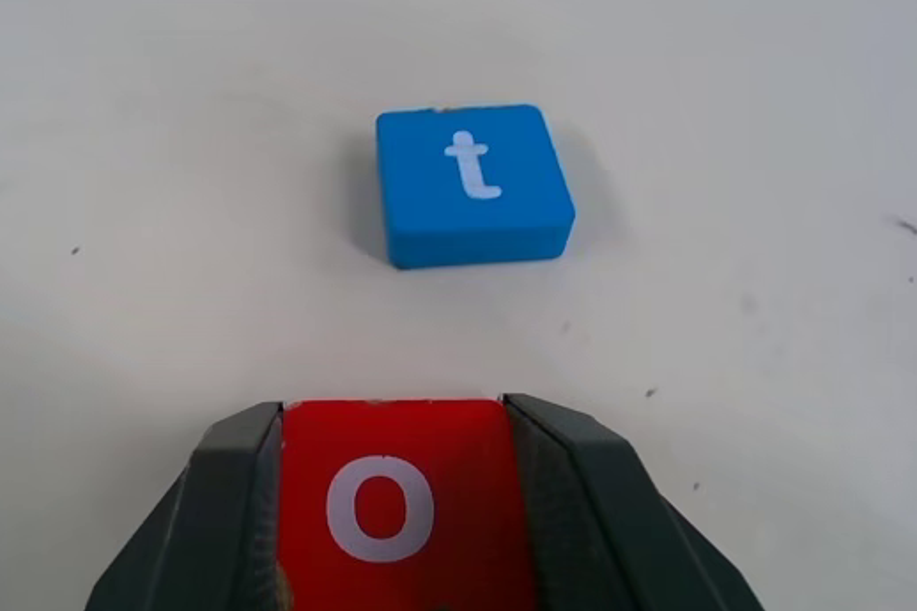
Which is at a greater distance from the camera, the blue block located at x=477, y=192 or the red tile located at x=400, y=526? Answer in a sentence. Of the blue block located at x=477, y=192 and the red tile located at x=400, y=526, the more remote from the camera is the blue block.
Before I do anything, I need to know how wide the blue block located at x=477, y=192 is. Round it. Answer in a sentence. A gripper closing on the blue block located at x=477, y=192 needs an opening of about 3 cm.
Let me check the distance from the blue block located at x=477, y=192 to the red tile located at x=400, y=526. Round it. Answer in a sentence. As the crow flies, the blue block located at x=477, y=192 to the red tile located at x=400, y=526 is 6 cm.
